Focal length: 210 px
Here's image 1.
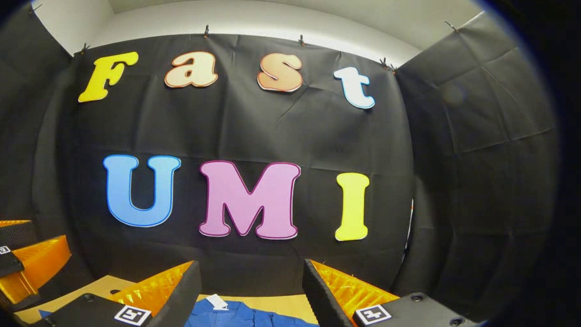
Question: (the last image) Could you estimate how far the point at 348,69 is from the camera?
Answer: approximately 985 millimeters

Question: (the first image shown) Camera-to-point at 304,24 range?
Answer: approximately 1095 millimeters

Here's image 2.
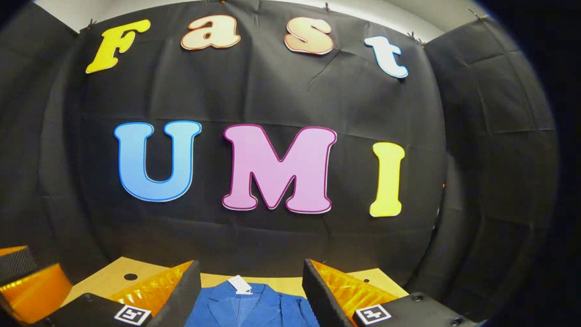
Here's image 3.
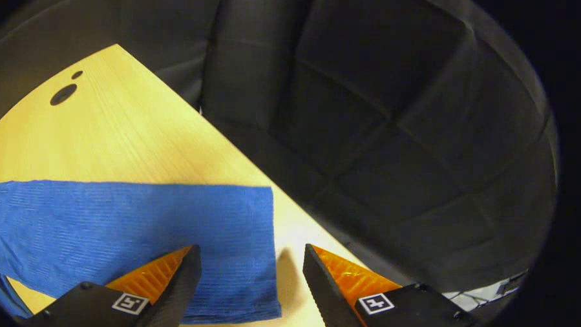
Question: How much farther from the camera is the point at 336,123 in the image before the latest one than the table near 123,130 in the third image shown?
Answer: 583 millimeters

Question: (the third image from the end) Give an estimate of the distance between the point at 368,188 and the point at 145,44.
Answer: approximately 1412 millimeters

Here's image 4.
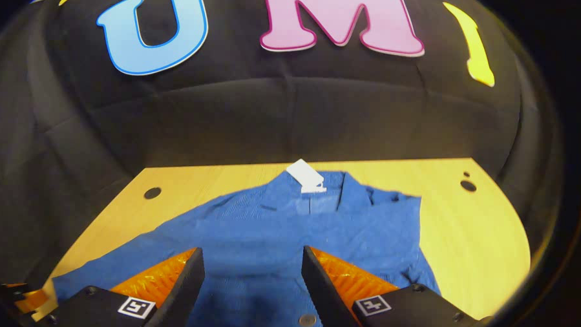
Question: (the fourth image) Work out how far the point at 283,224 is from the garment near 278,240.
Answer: approximately 42 millimeters

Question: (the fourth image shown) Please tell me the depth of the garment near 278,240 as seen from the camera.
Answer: approximately 336 millimeters

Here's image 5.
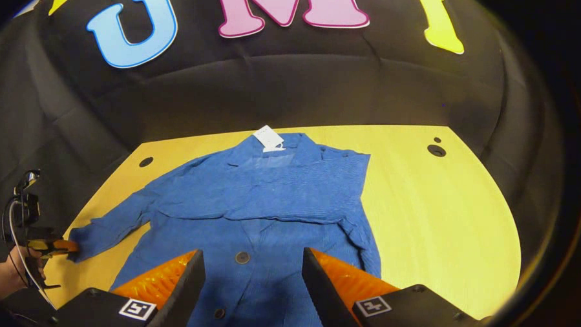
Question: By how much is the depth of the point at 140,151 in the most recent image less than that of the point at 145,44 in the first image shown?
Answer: 113 millimeters

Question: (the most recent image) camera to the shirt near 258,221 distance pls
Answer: approximately 348 millimeters

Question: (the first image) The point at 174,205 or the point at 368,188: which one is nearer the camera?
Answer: the point at 174,205

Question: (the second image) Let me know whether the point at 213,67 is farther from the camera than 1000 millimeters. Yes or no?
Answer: no

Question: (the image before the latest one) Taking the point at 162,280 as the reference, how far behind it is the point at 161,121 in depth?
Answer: approximately 393 millimeters

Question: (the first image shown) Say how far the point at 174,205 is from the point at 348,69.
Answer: approximately 1110 millimeters

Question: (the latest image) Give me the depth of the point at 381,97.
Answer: approximately 542 millimeters

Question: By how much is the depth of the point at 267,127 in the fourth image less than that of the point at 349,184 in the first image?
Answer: 352 millimeters

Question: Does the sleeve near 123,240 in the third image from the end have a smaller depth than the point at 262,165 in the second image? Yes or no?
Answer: yes

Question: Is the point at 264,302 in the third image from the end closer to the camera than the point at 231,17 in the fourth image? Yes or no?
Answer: yes

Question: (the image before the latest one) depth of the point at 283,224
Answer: approximately 371 millimeters

